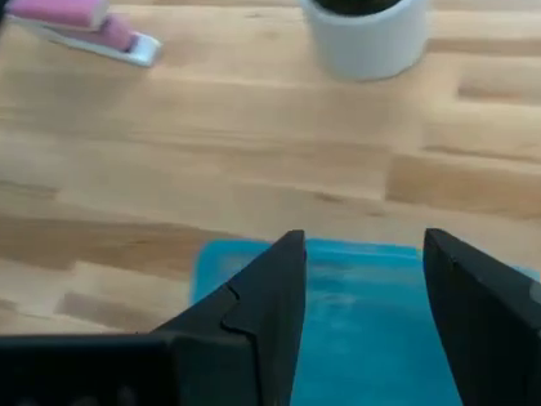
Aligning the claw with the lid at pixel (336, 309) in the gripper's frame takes 1 centimetre left and 14 centimetres down.
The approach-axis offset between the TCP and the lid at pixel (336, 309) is 15 centimetres.
